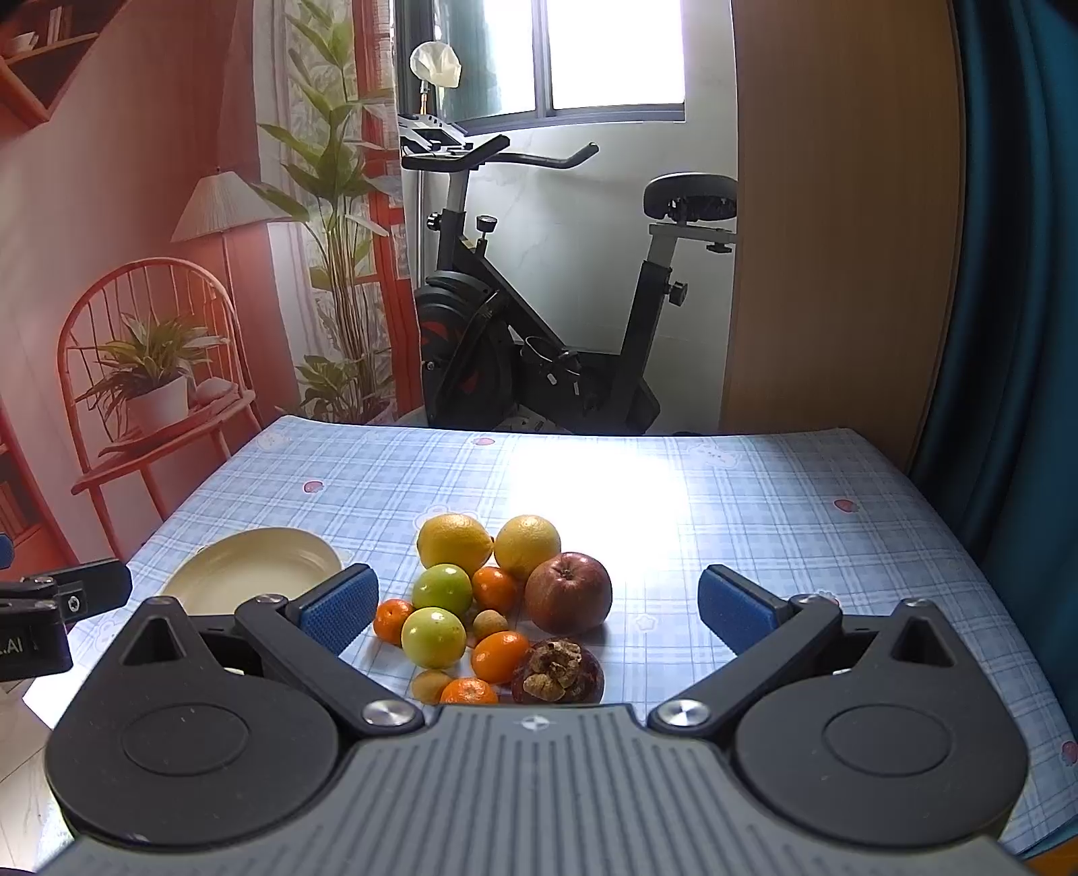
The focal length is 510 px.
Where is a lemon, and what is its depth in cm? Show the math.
Position in the image: (458, 540)
Edges: (418, 535), (491, 551)
Apparent size = sqrt((491 - 418)**2 + (551 - 535)**2) = 75 px
Actual size ~ 6.4 cm
Depth = focal length * actual size / apparent size = 510 * 6.4 / 75 = 43.5 cm
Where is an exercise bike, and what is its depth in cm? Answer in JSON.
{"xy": [492, 357], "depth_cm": 138.7}
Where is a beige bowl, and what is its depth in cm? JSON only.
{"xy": [282, 560], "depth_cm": 44.5}
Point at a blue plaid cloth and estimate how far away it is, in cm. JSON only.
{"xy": [814, 512], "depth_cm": 48.7}
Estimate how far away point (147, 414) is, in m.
0.782
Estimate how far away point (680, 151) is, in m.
1.137
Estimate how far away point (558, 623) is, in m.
0.357
